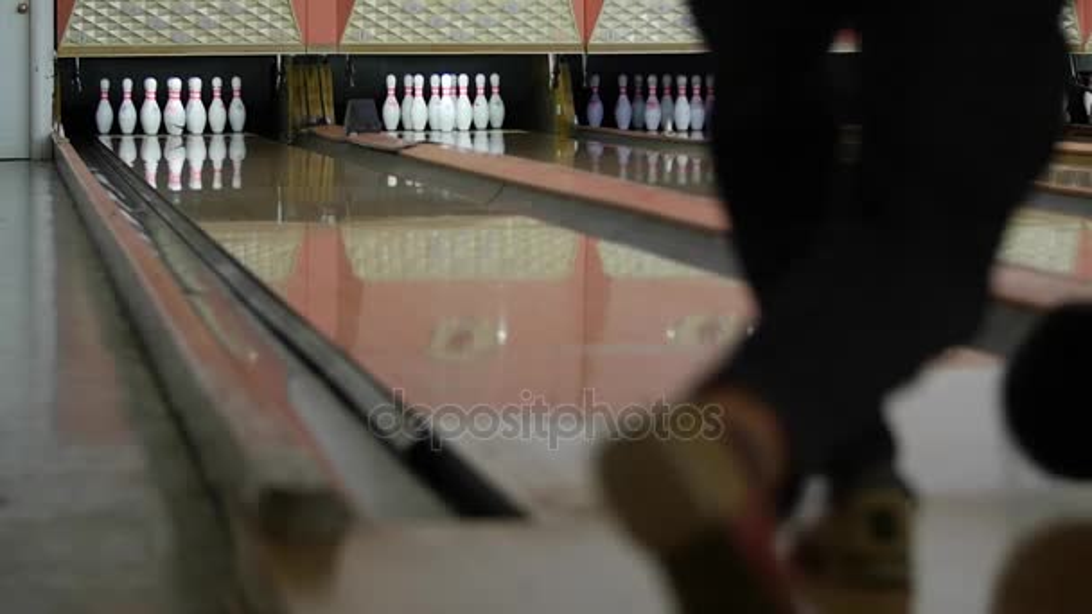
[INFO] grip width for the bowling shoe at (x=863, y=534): 12 centimeters.
